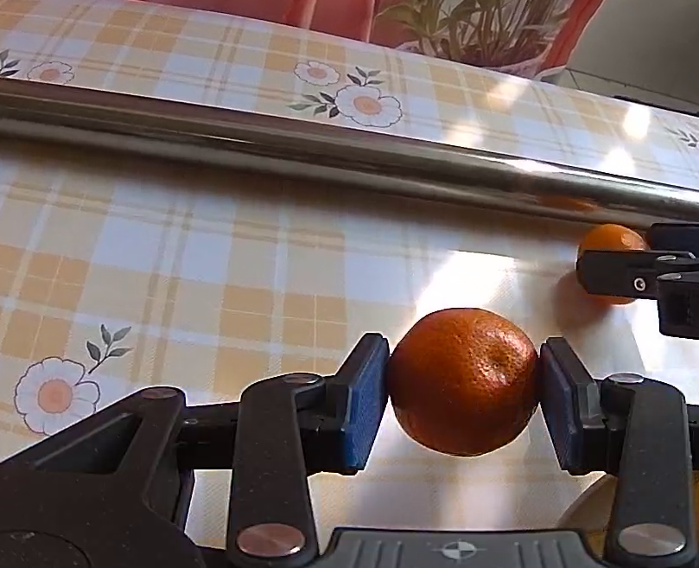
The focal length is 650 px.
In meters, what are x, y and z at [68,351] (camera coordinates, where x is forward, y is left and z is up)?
(0.219, 0.102, -0.027)

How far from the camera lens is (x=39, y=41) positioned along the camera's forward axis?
328 millimetres

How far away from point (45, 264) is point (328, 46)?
236 mm

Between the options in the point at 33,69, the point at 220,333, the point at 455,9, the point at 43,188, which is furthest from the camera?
the point at 455,9

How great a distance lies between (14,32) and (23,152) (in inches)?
4.59

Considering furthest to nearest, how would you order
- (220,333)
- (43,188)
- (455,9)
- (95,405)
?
(455,9), (43,188), (220,333), (95,405)

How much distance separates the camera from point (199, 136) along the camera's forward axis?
0.899ft

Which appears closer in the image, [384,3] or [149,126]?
[149,126]

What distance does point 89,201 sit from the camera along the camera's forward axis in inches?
10.37

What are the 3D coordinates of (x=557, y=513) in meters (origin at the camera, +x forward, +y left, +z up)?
(0.216, -0.072, -0.086)

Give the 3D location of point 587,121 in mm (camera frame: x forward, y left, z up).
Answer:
(401, -157, 107)

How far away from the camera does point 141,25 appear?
0.361 m

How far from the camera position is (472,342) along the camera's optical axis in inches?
5.17

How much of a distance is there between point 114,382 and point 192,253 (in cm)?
6.7

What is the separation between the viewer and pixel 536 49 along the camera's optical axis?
92.2 cm

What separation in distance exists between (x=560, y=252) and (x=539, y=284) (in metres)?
0.028

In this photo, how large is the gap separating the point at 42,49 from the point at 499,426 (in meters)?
0.326

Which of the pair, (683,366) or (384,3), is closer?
(683,366)

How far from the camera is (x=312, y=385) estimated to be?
10.9 centimetres

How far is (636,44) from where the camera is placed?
4.503ft

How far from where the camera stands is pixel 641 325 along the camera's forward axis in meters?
0.284

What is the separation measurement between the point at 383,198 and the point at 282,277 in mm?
69

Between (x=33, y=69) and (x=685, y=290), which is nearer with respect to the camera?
(x=685, y=290)
